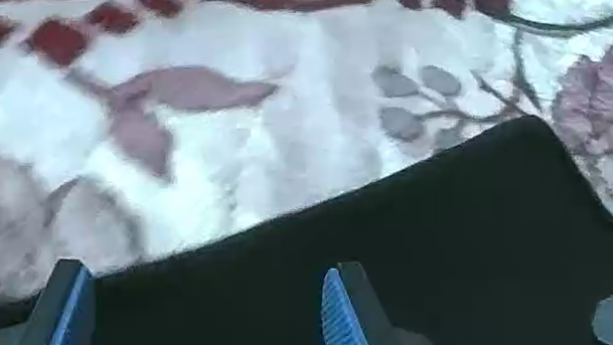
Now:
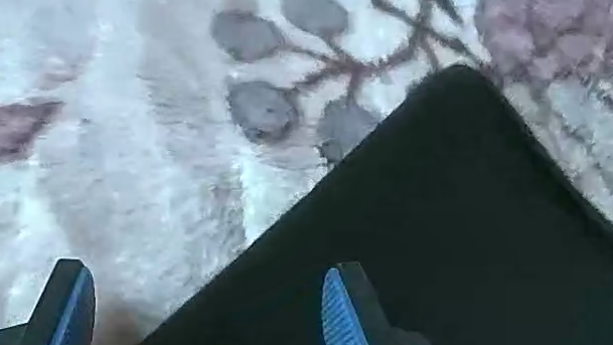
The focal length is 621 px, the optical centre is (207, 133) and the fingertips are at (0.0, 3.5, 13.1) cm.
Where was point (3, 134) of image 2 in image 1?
[243, 93]
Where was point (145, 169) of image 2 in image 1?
[326, 131]
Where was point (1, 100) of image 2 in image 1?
[242, 77]
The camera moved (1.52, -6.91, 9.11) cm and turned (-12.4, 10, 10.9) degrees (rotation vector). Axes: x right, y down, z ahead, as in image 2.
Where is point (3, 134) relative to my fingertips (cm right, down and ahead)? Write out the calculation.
Match in image 1: (243, 93)
Lens distortion: small
With the camera's turn undone = (243, 93) rotated by (12.4, -10, -10.9) degrees = (112, -42)
Parallax in y = -42 - 134 = -176 px
Pixels from centre = -42 - 133 = -175 px
Depth = (focal length * move down - pixels from centre * move ahead) / parallax = (621 * (-6.91) - (-175) * 9.11) / (-176) = (-4291.11 - (-1594.25)) / (-176) = -2696.86 / (-176) = 15.3 cm
Right of the camera ~ -5.2 cm
Down from the camera ~ 0.0 cm
Offset = (right, down, depth) - fingertips = (-5.2, 0.0, 15.3) - (0.0, 3.5, 13.1) = (-5.2, -3.5, 2.2) cm
Between the fingers? no
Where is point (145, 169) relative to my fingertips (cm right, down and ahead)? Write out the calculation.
Match in image 1: (326, 131)
Lens distortion: small
With the camera's turn undone = (326, 131) rotated by (12.4, -10, -10.9) degrees = (203, -17)
Parallax in y = -17 - 169 = -186 px
Pixels from centre = -17 - 133 = -150 px
Depth = (focal length * move down - pixels from centre * move ahead) / parallax = (621 * (-6.91) - (-150) * 9.11) / (-186) = (-4291.11 - (-1366.5)) / (-186) = -2924.61 / (-186) = 15.7 cm
Right of the camera = (x - centre x) * depth / focal length = (145 - 207) * 15.7 / 621 = -1.6 cm
Down from the camera = (y - centre y) * depth / focal length = (169 - 133) * 15.7 / 621 = 0.9 cm
Offset = (right, down, depth) - fingertips = (-1.6, 0.9, 15.7) - (0.0, 3.5, 13.1) = (-1.6, -2.6, 2.6) cm
Between the fingers? no
